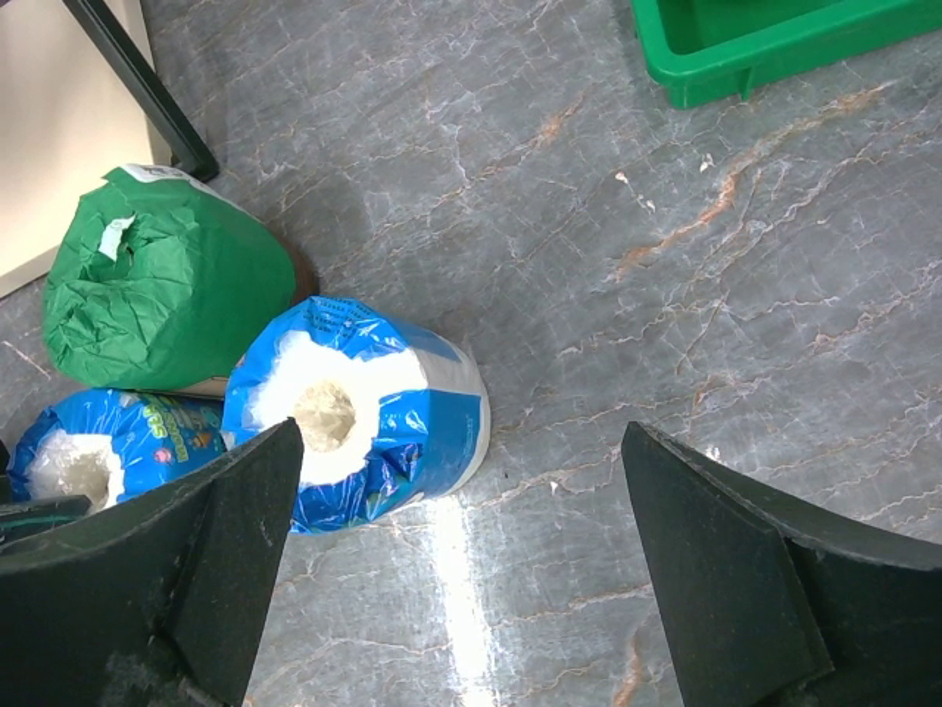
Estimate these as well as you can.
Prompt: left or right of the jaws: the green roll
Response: left

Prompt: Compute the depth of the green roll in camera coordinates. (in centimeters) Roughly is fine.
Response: 29 cm

